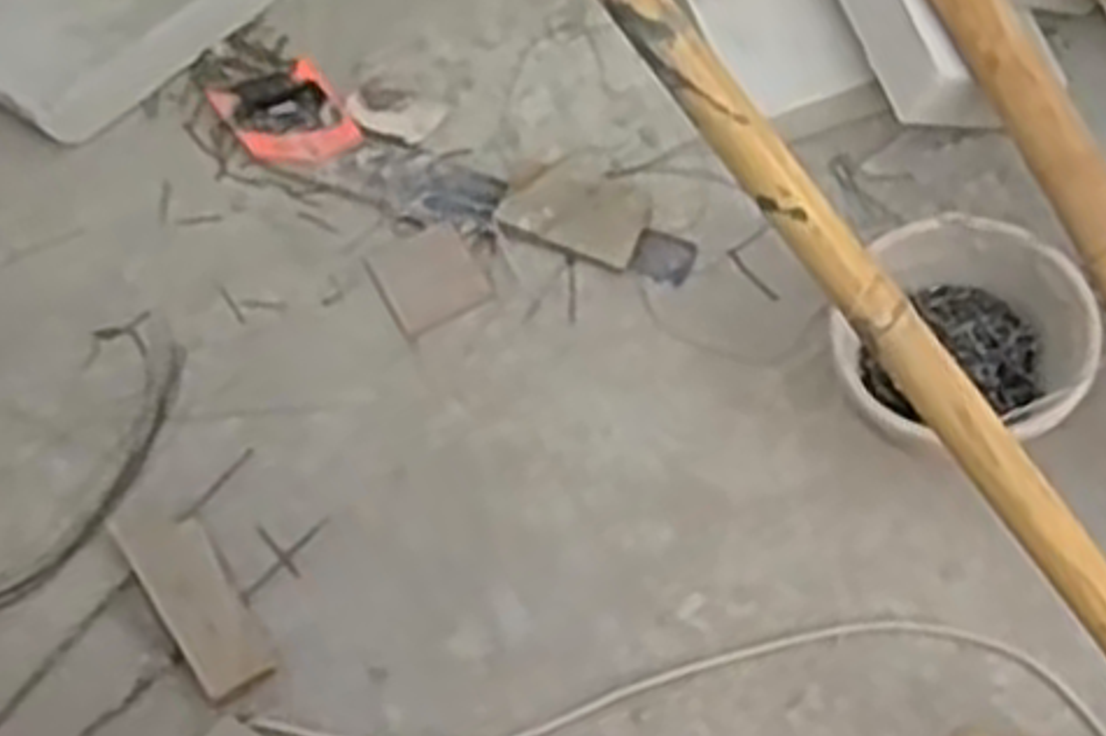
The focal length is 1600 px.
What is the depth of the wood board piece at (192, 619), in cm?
155.6
